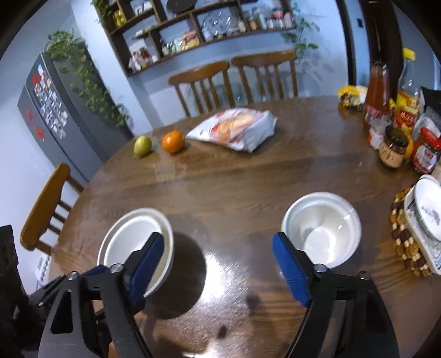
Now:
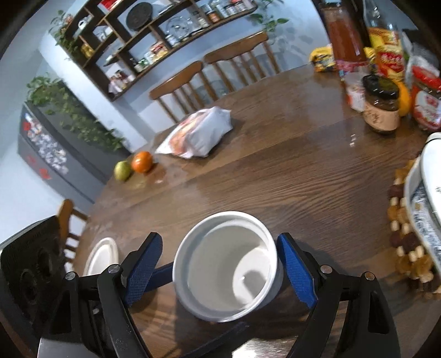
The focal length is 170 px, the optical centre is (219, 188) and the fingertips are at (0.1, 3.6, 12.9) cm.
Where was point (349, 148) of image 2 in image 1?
[364, 172]
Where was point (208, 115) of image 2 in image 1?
[264, 116]
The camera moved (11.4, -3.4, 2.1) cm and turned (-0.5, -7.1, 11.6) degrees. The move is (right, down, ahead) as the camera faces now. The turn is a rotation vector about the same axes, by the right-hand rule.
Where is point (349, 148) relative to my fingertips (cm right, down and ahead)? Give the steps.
Same point in image 1: (364, 172)
Lens distortion: too large to triangulate
Depth ≈ 16.6 cm
Right of the camera ≈ 16.7 cm
Down from the camera ≈ -5.2 cm
Offset = (right, down, depth) - fingertips = (16.7, -5.2, 16.6) - (0.1, 3.6, 12.9) = (16.6, -8.8, 3.7) cm
Between the fingers? no
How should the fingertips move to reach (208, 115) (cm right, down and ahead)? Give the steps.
Same point in image 1: (264, 116)
Lens distortion: small
Corrected for the turn = (264, 116) rotated by (0.5, 7.1, -11.6) degrees = (271, 102)
Parallax in x = 271 - 208 = 63 px
Pixels from centre = 271 - 219 = 52 px
Depth = (focal length · move right - pixels from centre · move ahead) / parallax = (170 · 11.4 - 52 · 2.1) / 63 = (1938 - 109.2) / 63 = 1828.8 / 63 = 29.0 cm
Right of the camera ≈ -1.9 cm
Down from the camera ≈ -13.4 cm
Offset = (right, down, depth) - fingertips = (-1.9, -13.4, 29.0) - (0.1, 3.6, 12.9) = (-2.0, -17.0, 16.1) cm
Between the fingers? no
